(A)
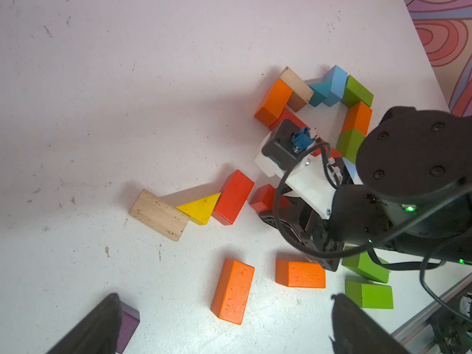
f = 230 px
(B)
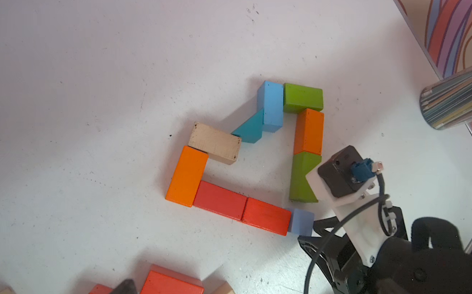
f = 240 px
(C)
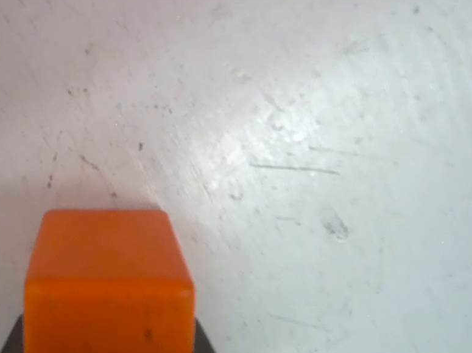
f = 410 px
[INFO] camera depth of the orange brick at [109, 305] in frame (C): 7 cm.
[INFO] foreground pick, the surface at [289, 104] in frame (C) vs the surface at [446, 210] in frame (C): The surface at [289, 104] in frame (C).
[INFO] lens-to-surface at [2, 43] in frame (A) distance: 24 cm.
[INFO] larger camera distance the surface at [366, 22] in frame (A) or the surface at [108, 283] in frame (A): The surface at [366, 22] in frame (A).
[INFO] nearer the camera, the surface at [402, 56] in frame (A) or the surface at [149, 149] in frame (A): The surface at [149, 149] in frame (A).
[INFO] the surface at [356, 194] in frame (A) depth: 23 cm.
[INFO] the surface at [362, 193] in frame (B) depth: 19 cm.
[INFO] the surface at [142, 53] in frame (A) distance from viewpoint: 31 cm.
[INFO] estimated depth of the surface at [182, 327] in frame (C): 7 cm.
